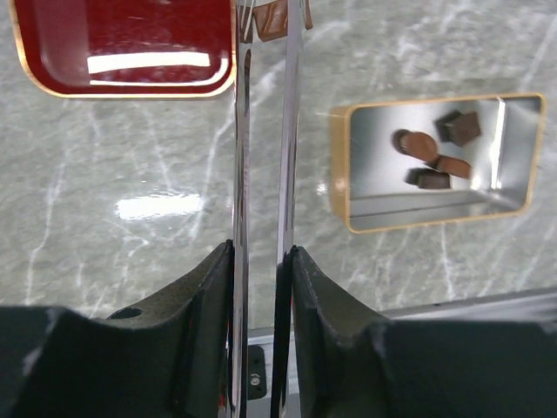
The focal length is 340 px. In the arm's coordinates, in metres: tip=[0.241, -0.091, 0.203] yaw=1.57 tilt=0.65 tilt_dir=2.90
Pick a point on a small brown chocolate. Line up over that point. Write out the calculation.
Small brown chocolate: at (457, 167)
Going straight down, the gripper lands at: (238, 179)
Error right in the image ≈ 0.221 m
Error up in the image ≈ 0.011 m
Image right, in the arm's axes = (cos(yaw), sin(yaw)) = (cos(1.57), sin(1.57)) = (0.001, 1.000)
Image up, in the arm's axes = (-sin(yaw), cos(yaw)) = (-1.000, 0.001)
Move = error right × image right + error up × image up = 0.221 × (0.001, 1.000) + 0.011 × (-1.000, 0.001) = (-0.011, 0.221) m
Target = tip + move = (0.241, -0.091) + (-0.011, 0.221) = (0.230, 0.130) m
Length of the move = √((-0.011)² + 0.221²) = 0.221 m
Lined up before moving (within 0.02 m)? 0.221 ≥ 0.02, so no
